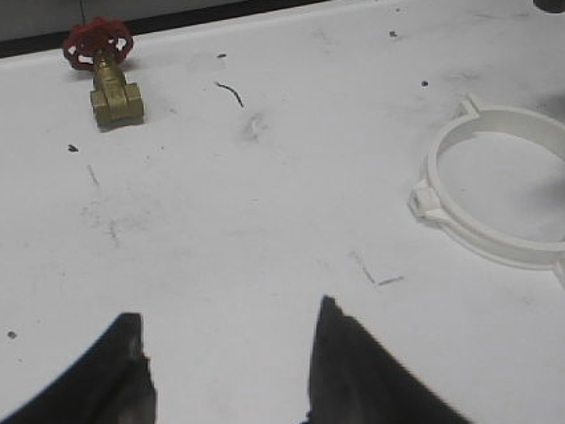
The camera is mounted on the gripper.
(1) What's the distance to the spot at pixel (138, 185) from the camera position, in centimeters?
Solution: 42.5 cm.
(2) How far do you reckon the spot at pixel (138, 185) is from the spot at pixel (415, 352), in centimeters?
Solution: 20.2 cm.
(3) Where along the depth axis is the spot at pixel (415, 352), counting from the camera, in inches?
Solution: 14.4 in.
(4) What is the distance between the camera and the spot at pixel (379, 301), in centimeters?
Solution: 38.5 cm.
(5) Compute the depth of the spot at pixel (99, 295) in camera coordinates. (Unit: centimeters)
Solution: 37.1 cm.
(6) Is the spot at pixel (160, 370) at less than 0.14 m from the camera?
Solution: No.
